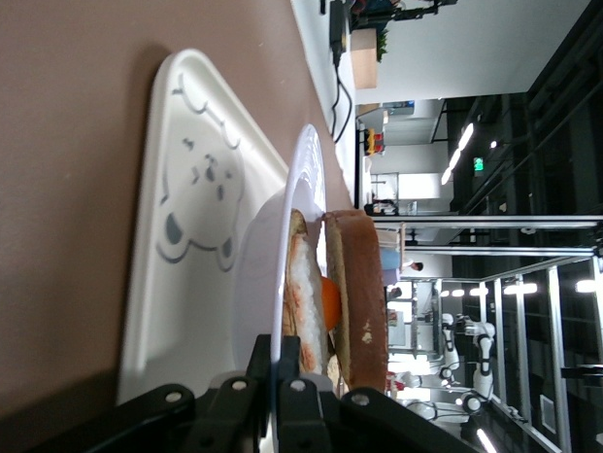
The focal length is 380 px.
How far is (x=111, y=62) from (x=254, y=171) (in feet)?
0.55

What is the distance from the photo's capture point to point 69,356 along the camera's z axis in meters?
0.13

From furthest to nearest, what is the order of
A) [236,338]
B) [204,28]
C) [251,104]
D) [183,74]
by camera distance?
[251,104], [204,28], [183,74], [236,338]

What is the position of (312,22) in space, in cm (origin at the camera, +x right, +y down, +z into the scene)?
(1.7, -33.3, 61.3)

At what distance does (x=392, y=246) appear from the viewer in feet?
4.17

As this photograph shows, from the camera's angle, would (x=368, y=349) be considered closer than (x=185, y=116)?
Yes

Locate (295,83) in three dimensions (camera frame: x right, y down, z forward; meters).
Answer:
(-0.008, -0.184, 0.484)

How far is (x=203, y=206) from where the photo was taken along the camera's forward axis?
22.8 centimetres

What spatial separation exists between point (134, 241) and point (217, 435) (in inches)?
4.22

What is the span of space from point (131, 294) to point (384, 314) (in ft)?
0.38

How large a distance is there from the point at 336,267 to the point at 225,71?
0.549 feet

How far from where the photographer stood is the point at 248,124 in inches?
10.91

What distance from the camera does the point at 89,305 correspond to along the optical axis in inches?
5.63

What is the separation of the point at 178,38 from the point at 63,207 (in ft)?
0.41

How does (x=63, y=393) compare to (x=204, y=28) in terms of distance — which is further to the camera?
(x=204, y=28)

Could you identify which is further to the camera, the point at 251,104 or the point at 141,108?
the point at 251,104

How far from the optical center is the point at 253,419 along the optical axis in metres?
0.11

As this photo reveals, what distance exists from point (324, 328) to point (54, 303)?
125 mm

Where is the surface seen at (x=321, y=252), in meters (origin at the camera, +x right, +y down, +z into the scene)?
(0.015, 0.018, 0.272)

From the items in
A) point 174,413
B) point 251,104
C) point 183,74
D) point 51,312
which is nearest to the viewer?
point 174,413

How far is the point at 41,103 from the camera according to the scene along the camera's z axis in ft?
0.41

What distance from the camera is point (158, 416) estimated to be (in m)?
0.10

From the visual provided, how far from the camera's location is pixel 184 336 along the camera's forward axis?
20.3cm
